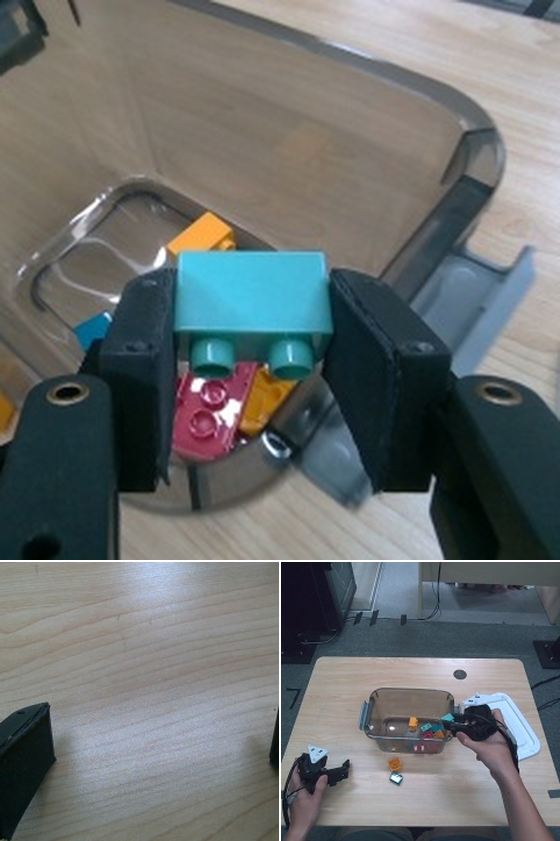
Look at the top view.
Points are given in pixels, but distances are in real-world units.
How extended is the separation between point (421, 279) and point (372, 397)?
0.228 ft

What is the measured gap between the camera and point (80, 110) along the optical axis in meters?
0.289

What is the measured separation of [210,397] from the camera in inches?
9.31

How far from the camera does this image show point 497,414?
0.220 ft

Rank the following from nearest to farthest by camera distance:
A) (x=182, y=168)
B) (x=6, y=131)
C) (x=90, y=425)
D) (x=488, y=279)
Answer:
(x=90, y=425) → (x=488, y=279) → (x=6, y=131) → (x=182, y=168)

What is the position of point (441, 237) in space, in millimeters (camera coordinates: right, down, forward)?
(44, -12, 147)

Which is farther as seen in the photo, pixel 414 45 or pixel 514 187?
pixel 414 45

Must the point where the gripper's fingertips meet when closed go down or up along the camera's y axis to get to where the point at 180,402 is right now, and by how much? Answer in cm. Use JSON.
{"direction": "down", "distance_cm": 5.1}

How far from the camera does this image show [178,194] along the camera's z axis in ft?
1.069

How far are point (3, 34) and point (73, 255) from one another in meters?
0.129

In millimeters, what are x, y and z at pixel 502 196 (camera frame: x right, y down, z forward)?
(128, -48, 316)

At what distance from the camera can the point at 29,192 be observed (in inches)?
11.32

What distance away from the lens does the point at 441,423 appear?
72mm

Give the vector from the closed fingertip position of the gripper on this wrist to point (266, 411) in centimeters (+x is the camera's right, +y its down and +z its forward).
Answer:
(0.0, 5.5, 12.6)

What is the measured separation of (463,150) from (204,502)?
0.422 feet

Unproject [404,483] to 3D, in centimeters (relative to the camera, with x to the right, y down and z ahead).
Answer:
(1.8, 3.0, 7.7)

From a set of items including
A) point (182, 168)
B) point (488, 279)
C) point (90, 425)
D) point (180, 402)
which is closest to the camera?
point (90, 425)

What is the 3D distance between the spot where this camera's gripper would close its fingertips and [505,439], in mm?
61

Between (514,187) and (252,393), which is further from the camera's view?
(514,187)

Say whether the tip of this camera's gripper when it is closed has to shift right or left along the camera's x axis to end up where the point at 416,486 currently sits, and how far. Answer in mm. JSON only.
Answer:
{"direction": "right", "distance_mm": 26}

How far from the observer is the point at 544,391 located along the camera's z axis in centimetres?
25.4

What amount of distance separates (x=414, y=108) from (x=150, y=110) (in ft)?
0.556

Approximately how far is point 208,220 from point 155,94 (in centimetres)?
7.8

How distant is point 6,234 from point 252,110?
16.8cm

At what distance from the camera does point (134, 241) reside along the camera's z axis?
309mm

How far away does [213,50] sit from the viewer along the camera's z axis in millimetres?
223

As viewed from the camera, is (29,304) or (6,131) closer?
(6,131)
